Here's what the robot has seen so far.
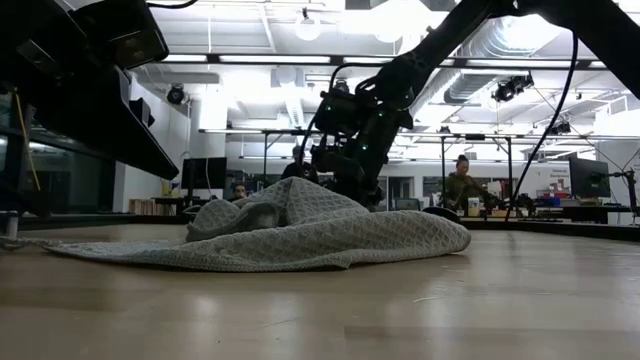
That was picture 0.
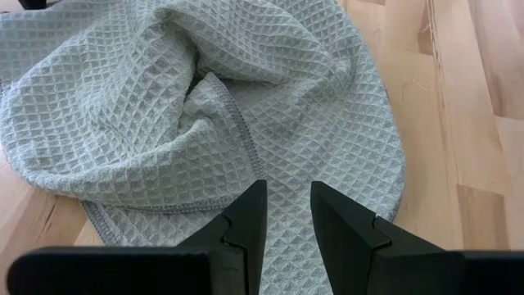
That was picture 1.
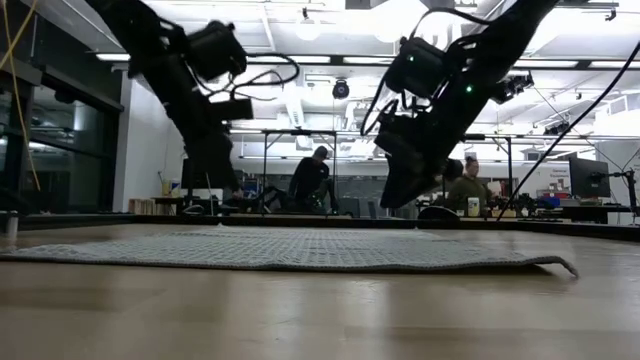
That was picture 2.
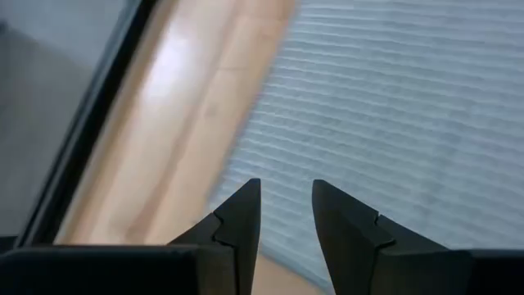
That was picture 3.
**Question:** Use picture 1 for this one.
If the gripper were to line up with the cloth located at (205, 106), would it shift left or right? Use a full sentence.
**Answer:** The side of the gripper that the cloth located at (205, 106) is on is the left.

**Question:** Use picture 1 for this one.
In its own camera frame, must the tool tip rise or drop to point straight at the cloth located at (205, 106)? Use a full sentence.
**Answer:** Pointing the TCP at the cloth located at (205, 106) means moving it in the image up.

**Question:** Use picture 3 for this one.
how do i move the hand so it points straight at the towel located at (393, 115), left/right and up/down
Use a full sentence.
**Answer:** Centering the claw on the towel located at (393, 115) means moving it 7.2 cm right and 1.9 cm up.

